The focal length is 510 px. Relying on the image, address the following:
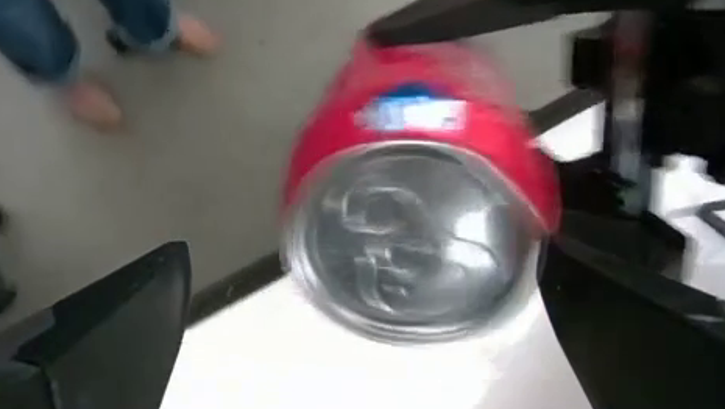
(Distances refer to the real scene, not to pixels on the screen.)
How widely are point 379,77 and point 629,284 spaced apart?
76 mm

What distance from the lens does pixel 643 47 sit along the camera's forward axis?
0.559ft

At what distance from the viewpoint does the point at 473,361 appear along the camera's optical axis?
40.2 centimetres

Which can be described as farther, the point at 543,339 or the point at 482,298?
the point at 543,339

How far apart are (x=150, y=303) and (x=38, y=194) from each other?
4.219 feet

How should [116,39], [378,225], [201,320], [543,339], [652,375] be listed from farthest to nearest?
[116,39]
[543,339]
[201,320]
[378,225]
[652,375]

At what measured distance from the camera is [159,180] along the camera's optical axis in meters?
1.184

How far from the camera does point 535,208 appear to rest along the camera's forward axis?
11.6cm

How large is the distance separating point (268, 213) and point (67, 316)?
3.813 feet

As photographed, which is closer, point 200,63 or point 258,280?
point 258,280

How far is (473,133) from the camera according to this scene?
114mm

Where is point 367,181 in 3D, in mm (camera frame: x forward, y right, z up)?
(119, 1, 5)

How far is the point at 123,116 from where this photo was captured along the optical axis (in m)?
1.199

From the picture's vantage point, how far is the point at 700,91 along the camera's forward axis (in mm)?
164

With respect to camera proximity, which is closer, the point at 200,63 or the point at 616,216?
the point at 616,216

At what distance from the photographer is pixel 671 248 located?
0.191 m

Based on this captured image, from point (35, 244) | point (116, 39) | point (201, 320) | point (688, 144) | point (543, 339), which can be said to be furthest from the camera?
point (116, 39)

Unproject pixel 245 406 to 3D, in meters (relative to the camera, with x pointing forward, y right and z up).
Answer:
(0.367, -0.086, -0.148)

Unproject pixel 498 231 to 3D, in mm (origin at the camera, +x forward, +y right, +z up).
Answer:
(119, 31, -6)

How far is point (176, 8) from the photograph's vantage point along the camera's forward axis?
3.886 feet

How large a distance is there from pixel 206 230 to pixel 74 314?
3.820 feet

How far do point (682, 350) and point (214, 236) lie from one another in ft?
3.861

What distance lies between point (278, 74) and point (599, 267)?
126.1 cm
